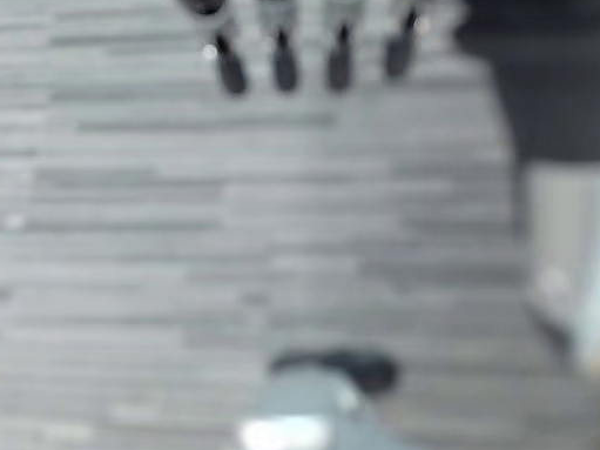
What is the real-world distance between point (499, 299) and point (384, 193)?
235 mm

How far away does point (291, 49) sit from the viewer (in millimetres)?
171

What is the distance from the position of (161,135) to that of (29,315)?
36.3cm

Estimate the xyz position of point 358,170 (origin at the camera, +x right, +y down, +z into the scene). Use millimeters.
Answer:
(95, -86, 601)

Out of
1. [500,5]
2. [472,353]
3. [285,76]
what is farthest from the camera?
[472,353]

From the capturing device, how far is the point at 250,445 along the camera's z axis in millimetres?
244

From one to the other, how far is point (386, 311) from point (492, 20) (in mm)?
460

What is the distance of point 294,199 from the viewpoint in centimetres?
59.3

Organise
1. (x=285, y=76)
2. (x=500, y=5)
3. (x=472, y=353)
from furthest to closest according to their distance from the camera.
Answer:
(x=472, y=353)
(x=285, y=76)
(x=500, y=5)

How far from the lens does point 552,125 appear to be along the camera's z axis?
15.6 centimetres

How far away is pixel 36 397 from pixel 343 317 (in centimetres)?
50.8

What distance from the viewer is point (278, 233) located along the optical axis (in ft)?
1.91

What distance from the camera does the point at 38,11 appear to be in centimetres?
72.0

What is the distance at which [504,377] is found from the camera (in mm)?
515

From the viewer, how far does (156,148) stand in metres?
0.63

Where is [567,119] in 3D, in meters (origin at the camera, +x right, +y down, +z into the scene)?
(0.107, -0.042, 0.151)

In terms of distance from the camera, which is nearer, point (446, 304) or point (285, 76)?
point (285, 76)

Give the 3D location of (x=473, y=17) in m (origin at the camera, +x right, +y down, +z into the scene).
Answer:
(0.064, -0.077, 0.143)

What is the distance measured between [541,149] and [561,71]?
1.44 inches

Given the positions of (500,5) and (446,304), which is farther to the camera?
(446,304)

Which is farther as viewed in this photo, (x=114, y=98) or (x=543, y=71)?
(x=114, y=98)

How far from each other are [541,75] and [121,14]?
77.9 centimetres

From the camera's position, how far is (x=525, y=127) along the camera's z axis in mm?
162
